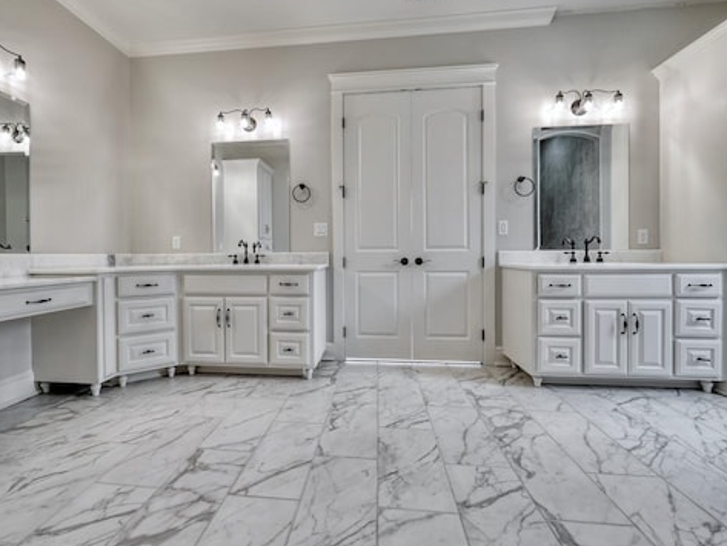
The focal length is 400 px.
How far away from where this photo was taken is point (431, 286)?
334cm

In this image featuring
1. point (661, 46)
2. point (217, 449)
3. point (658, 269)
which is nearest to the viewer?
point (217, 449)

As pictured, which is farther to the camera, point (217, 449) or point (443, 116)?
point (443, 116)

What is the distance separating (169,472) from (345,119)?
9.12 feet

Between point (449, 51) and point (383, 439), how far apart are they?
9.85ft

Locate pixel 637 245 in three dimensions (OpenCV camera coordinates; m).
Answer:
(2.10, -0.22, 3.25)

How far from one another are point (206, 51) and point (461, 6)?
7.09ft

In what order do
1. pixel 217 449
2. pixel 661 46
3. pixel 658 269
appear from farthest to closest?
pixel 661 46 → pixel 658 269 → pixel 217 449

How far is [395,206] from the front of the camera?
3.32 m

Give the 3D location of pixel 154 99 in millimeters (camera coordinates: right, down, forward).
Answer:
(-1880, -1558, 3388)

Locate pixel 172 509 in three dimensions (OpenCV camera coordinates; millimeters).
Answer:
(-673, 826, 1387)

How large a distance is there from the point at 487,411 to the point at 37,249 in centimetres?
303

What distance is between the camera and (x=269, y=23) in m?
3.16

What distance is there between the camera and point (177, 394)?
8.46ft

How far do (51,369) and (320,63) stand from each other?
3059 mm

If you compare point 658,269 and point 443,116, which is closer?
point 658,269

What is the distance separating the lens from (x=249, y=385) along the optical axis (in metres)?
2.79

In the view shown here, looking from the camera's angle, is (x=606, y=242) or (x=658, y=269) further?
(x=606, y=242)

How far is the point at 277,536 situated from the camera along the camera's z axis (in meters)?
1.28

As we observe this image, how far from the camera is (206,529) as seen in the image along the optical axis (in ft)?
4.24

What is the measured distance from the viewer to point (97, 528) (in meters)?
1.28

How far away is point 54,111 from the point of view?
8.61 ft

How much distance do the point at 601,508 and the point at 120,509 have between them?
1679 millimetres
